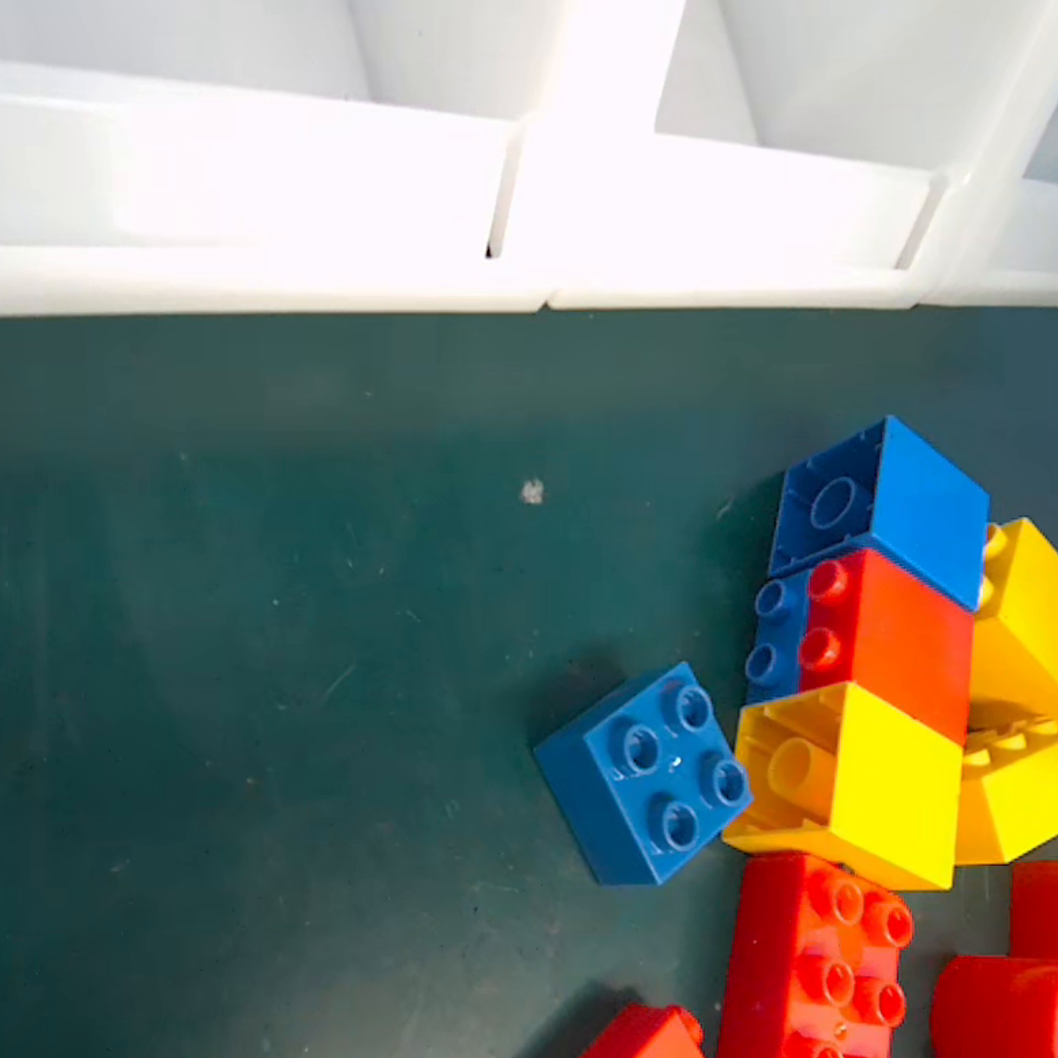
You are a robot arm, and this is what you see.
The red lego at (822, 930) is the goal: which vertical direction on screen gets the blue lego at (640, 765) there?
down
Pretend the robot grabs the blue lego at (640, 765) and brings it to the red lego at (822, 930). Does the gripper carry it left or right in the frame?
right
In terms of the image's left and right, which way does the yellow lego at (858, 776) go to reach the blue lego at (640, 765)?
left
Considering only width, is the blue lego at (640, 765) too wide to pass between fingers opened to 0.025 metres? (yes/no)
Yes.
